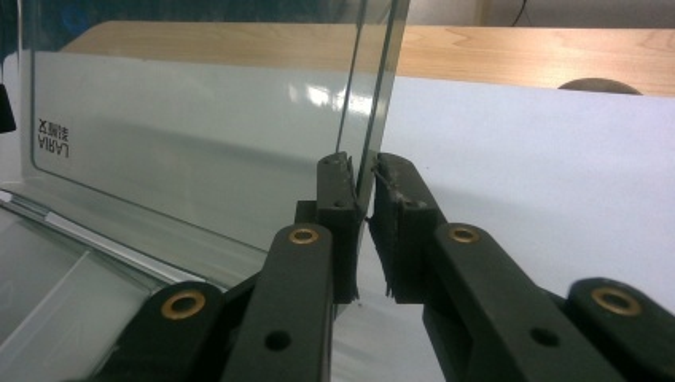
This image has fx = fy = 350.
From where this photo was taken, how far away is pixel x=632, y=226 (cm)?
Around 14.1 centimetres.
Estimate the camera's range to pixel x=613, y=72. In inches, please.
Somewhere near 8.8 inches.
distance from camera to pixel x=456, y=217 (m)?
I'd estimate 0.160 metres.
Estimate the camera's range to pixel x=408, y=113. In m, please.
It's about 0.207 metres away.
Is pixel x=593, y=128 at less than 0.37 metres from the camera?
yes
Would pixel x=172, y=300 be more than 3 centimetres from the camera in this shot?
yes
